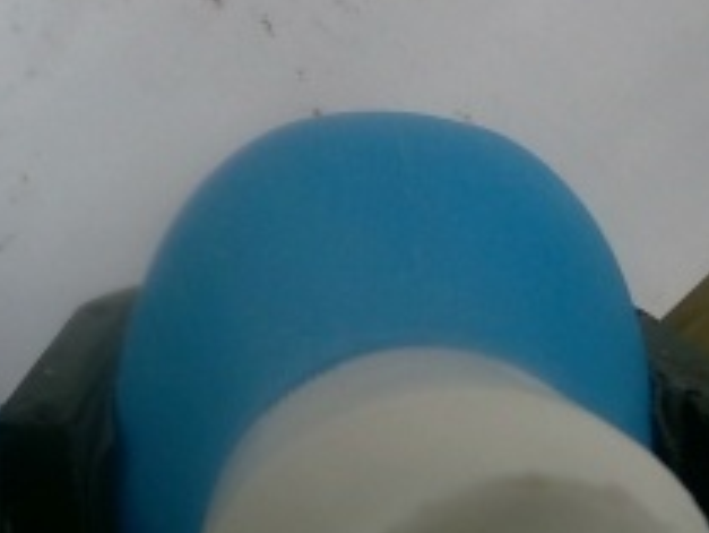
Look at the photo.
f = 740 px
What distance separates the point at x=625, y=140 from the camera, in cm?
32.0 cm
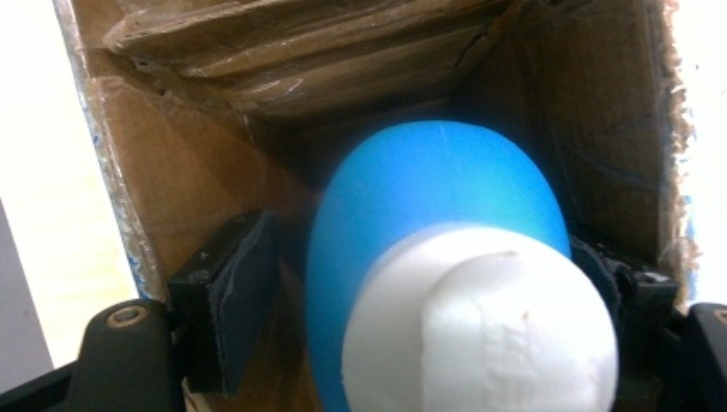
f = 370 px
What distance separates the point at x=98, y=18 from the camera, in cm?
7.4 cm
